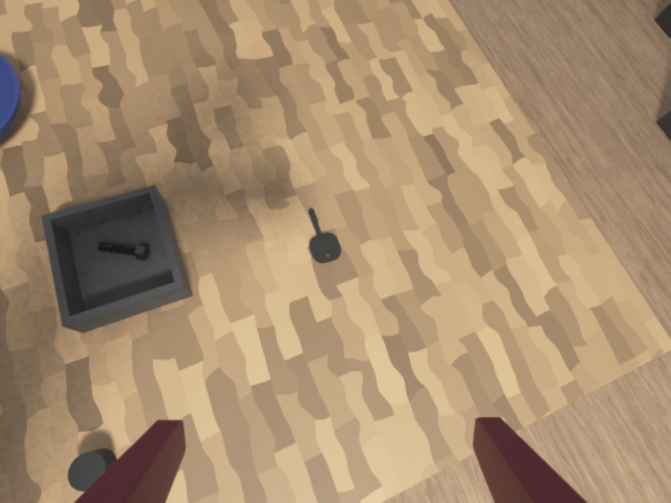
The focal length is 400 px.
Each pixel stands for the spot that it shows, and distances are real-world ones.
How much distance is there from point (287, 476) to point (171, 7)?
0.489 meters

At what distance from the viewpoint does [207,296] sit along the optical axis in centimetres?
34.2

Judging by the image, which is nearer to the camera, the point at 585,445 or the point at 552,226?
the point at 552,226

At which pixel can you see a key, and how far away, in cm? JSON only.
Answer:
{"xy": [323, 242], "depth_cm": 36.7}

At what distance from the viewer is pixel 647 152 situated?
1.401 meters

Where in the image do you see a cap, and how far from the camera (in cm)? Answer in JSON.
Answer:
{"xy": [89, 467], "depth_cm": 27.3}

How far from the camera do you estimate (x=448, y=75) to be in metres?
0.457

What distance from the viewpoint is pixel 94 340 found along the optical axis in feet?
1.051

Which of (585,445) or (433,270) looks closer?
(433,270)

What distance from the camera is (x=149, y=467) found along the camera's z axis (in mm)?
72

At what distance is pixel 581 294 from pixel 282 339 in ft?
0.932

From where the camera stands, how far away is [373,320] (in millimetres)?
351

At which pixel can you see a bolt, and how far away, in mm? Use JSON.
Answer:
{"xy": [126, 249], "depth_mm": 335}

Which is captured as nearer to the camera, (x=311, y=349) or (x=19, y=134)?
(x=311, y=349)

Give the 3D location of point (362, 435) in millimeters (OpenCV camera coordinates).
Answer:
(21, 146, 318)

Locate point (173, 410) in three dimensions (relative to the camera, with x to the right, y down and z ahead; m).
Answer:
(-0.125, 0.123, 0.309)

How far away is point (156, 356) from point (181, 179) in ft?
0.533

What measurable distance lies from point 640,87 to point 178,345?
1872 millimetres

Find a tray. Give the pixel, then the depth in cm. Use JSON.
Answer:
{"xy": [113, 271], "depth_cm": 33.8}

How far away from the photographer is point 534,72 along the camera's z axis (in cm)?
147.3

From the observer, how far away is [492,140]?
1.418 ft
